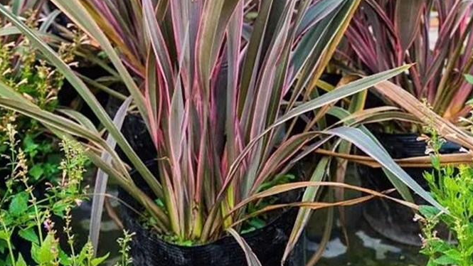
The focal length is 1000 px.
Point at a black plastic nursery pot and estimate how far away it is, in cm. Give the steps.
Location: (378, 181)
Opposite edges: (386, 237), (412, 133)
Apparent size = √((412 - 386)² + (237 - 133)²) = 107 px
Real size ≈ 21.6 cm
Depth = focal length · real size / apparent size = 1000 · 21.6 / 107 = 201.9 cm
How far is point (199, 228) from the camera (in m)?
1.647
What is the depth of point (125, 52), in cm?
194.9
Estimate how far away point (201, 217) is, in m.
1.648
